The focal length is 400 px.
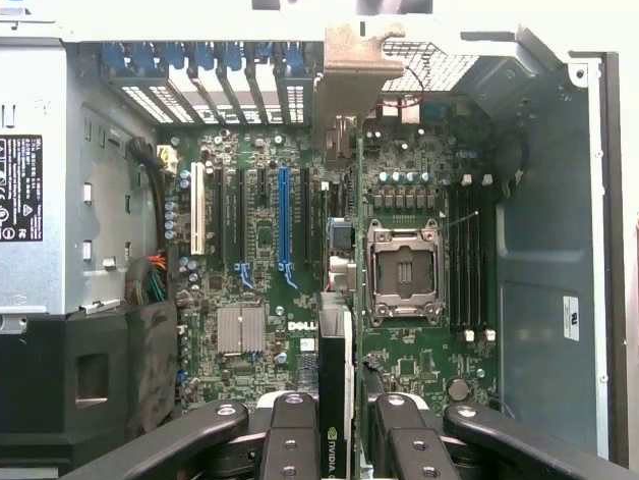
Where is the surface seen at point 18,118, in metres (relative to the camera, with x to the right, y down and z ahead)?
(-0.181, -0.073, 0.239)

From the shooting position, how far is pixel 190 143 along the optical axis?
38.7cm

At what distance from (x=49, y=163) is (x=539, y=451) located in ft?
0.909

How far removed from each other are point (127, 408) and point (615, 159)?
353 millimetres

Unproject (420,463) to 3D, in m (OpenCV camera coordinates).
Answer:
(0.019, 0.043, 0.075)

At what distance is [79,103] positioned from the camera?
0.846ft

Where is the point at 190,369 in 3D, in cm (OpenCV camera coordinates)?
(-12.3, 12.3, 37.9)

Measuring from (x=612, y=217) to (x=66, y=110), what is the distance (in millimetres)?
342

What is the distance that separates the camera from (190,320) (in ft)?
1.250

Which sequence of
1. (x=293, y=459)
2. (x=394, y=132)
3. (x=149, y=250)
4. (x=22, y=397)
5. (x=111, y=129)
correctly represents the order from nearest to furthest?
(x=293, y=459), (x=22, y=397), (x=111, y=129), (x=149, y=250), (x=394, y=132)

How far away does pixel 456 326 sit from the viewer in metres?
0.386

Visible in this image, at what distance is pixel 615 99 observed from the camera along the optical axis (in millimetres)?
247

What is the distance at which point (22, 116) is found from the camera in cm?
23.9

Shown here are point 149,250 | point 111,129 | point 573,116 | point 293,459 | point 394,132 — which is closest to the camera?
point 293,459

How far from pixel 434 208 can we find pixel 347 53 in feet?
0.972

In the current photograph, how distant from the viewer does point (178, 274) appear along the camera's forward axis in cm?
37.7

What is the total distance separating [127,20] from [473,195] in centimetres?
31.7

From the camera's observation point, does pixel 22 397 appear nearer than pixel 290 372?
Yes

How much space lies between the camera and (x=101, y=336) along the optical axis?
25.1 cm

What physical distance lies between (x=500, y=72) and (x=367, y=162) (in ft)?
0.453

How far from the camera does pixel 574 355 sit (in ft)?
0.903
